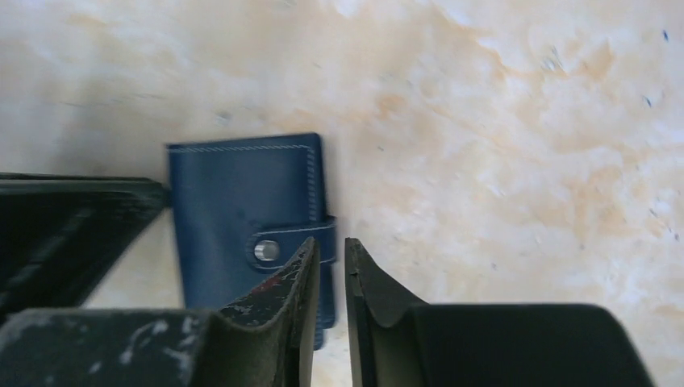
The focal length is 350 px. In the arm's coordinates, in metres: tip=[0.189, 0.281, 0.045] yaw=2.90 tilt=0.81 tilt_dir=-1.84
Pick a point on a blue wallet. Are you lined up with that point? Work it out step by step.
Blue wallet: at (248, 181)
Spot straight below the gripper: (332, 232)
Gap right in the image ≈ -0.041 m
Gap up in the image ≈ 0.025 m
Image right, in the arm's axes = (cos(yaw), sin(yaw)) = (cos(2.90), sin(2.90)) = (-0.971, 0.239)
Image up, in the arm's axes = (-sin(yaw), cos(yaw)) = (-0.239, -0.971)
Move = gap right * image right + gap up * image up = -0.041 * (-0.971, 0.239) + 0.025 * (-0.239, -0.971) = (0.034, -0.034) m
Target = tip + move = (0.189, 0.281) + (0.034, -0.034) = (0.223, 0.247) m
Distance to move = sqrt(0.034^2 + (-0.034)^2) = 0.048 m
Lined up (within 0.02 m)? 0.048 >= 0.02, so no
